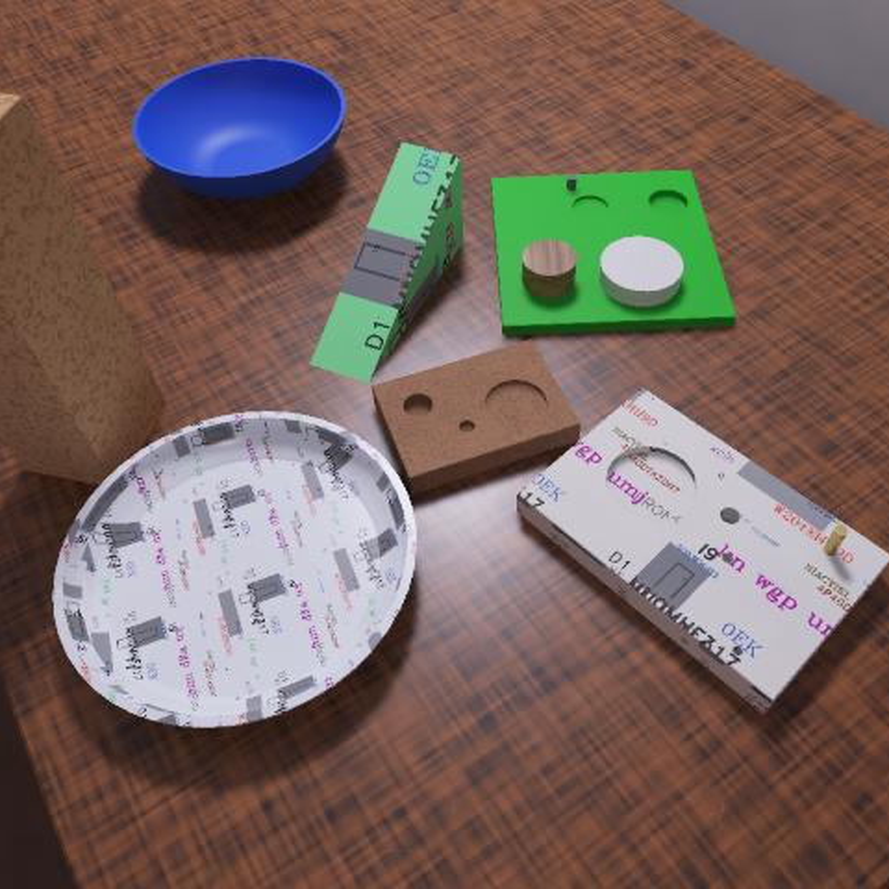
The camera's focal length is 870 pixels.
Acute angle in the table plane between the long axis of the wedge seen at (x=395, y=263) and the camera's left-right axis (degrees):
65
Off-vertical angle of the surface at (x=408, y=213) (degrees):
64
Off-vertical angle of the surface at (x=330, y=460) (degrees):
53
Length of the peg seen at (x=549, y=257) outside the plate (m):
0.02
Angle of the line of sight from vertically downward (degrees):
37
